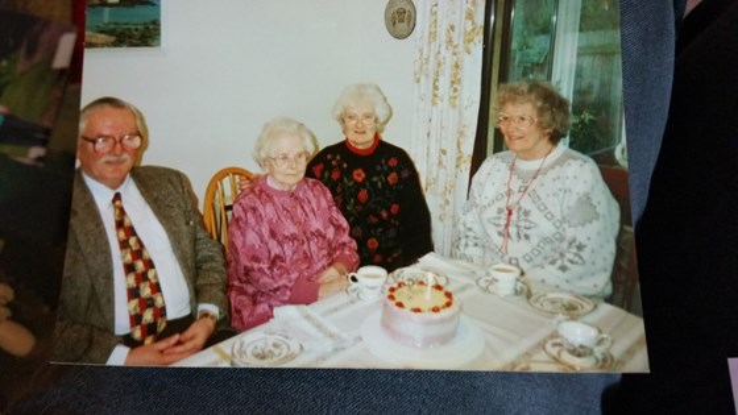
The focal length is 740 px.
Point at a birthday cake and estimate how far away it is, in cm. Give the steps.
Pixel: (419, 314)
Edges: (382, 307), (457, 320)
Apparent span = √((457 - 382)² + (320 - 307)²) = 76 px
Physical span ≈ 18.6 cm
Depth = focal length × physical span / apparent span = 740 × 18.6 / 76 = 181.1 cm
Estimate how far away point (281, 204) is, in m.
1.881
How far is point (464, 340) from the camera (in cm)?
181.2
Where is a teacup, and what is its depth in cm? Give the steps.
Pixel: (584, 339)
Edges: (558, 328), (608, 348)
Apparent span = √((608 - 558)² + (348 - 328)²) = 54 px
Physical span ≈ 13.2 cm
Depth = focal length × physical span / apparent span = 740 × 13.2 / 54 = 180.9 cm
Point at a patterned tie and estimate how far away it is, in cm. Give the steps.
Pixel: (139, 281)
Edges: (119, 193), (153, 340)
Apparent span = √((153 - 119)² + (340 - 193)²) = 151 px
Physical span ≈ 37.6 cm
Depth = focal length × physical span / apparent span = 740 × 37.6 / 151 = 184.3 cm
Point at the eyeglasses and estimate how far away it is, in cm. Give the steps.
Pixel: (112, 141)
Edges: (82, 138), (140, 141)
Apparent span = √((140 - 82)² + (141 - 138)²) = 58 px
Physical span ≈ 14.5 cm
Depth = focal length × physical span / apparent span = 740 × 14.5 / 58 = 185.0 cm
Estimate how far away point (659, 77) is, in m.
1.957
